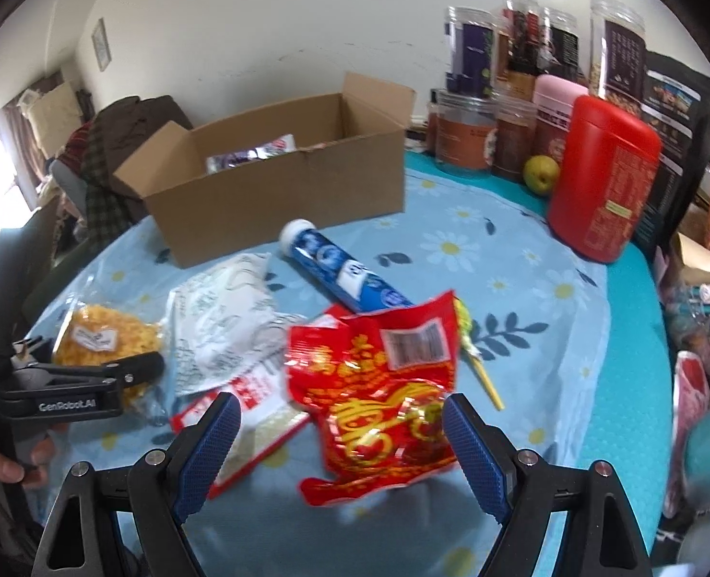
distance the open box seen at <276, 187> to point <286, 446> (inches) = 7.4
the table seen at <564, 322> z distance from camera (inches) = 6.6
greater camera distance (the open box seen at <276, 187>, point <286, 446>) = open box seen at <276, 187>
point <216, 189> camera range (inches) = 8.2
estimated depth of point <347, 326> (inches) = 5.4
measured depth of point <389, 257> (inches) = 9.2
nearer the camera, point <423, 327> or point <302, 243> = point <423, 327>
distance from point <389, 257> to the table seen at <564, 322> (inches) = 5.6
